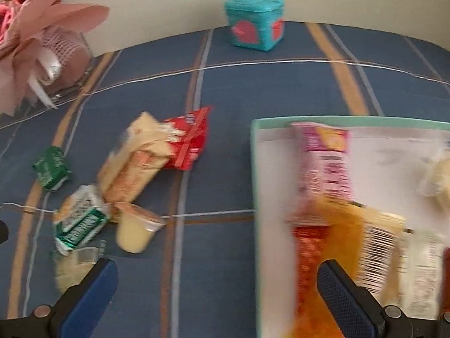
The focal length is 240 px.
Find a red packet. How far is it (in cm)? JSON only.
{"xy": [186, 131], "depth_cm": 21.8}
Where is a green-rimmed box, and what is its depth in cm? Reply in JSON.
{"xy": [392, 147], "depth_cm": 21.0}
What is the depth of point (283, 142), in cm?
23.2
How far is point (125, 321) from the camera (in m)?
0.179
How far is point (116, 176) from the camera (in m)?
0.209
